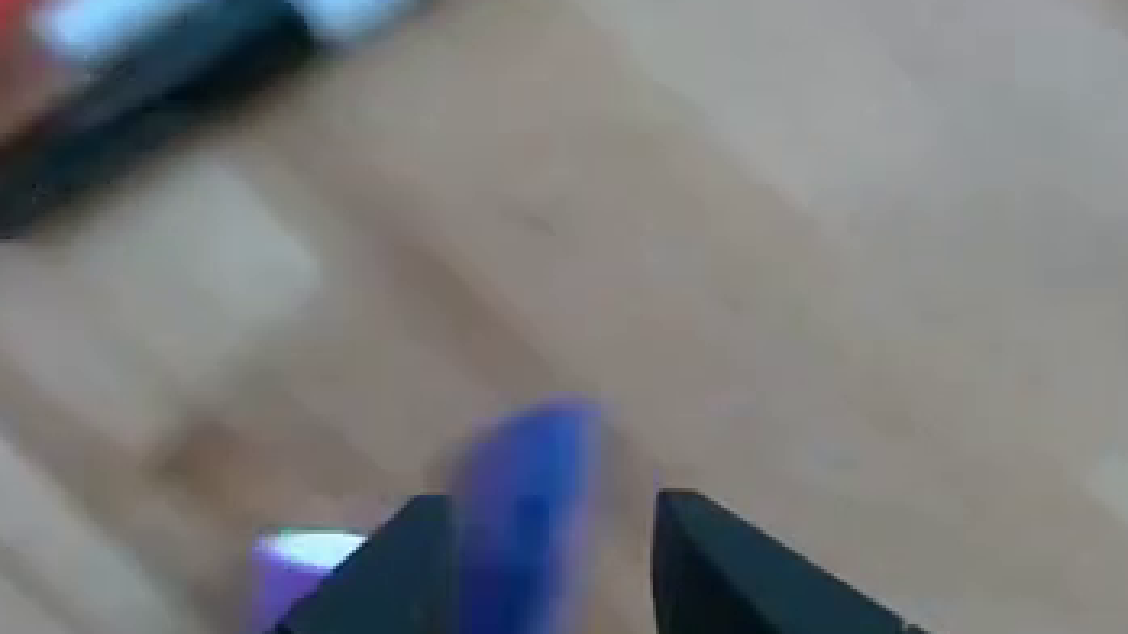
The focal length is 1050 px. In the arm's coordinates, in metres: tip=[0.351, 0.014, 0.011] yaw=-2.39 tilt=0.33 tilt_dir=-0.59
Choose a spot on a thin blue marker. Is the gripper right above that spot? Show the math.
Thin blue marker: pixel (518, 619)
Where the gripper would land: (566, 500)
Gap right in the picture: about -0.006 m
Gap up in the picture: about -0.014 m
Picture right, in the arm's axes = (cos(yaw), sin(yaw)) = (cos(-2.39), sin(-2.39)) = (-0.731, -0.683)
Picture up, in the arm's axes = (-sin(yaw), cos(yaw)) = (0.683, -0.731)
Move = gap right * picture right + gap up * picture up = -0.006 * (-0.731, -0.683) + (-0.014) * (0.683, -0.731) = (-0.005, 0.014) m
Goal = tip + move = (0.351, 0.014) + (-0.005, 0.014) = (0.346, 0.028) m
Length of the move = sqrt((-0.005)^2 + 0.014^2) = 0.015 m
Lined up (within 0.02 m)? 0.015 < 0.02, so yes
